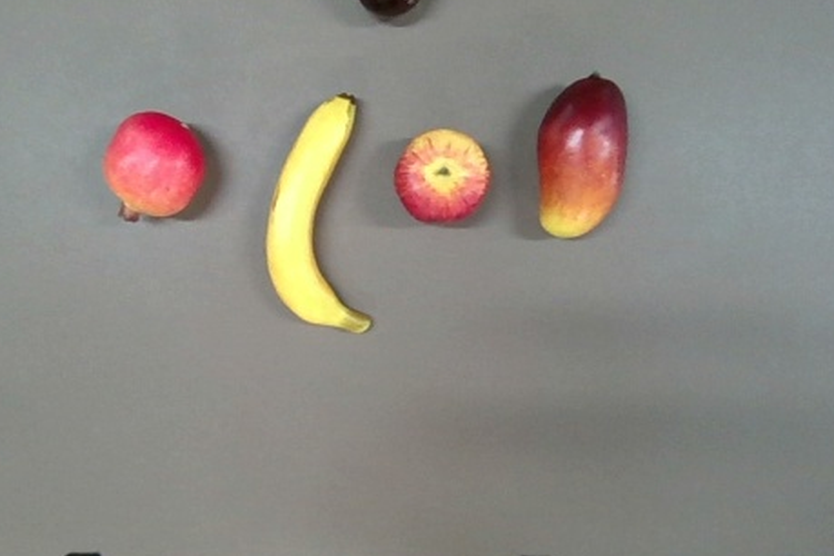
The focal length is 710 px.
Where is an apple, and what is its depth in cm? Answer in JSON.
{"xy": [444, 169], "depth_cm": 52.1}
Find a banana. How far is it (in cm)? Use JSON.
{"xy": [302, 287], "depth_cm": 57.1}
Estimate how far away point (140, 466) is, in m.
0.636
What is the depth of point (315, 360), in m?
0.613
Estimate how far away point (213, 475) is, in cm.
63.3
